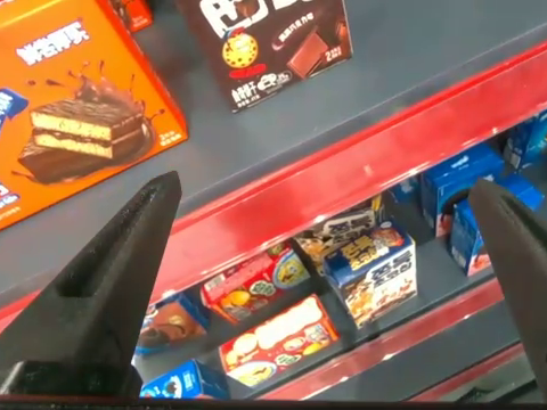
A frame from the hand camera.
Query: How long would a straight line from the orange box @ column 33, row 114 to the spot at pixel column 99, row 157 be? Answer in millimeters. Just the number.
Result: 42
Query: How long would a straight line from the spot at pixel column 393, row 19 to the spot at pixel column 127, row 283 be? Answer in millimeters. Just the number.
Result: 266
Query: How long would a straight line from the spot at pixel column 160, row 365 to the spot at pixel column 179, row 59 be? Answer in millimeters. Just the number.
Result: 466
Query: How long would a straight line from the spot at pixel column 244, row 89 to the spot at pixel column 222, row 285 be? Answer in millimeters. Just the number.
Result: 364
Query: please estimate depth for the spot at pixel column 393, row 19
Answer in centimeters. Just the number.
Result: 26.9
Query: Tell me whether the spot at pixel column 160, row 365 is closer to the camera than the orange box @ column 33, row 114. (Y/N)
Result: N.
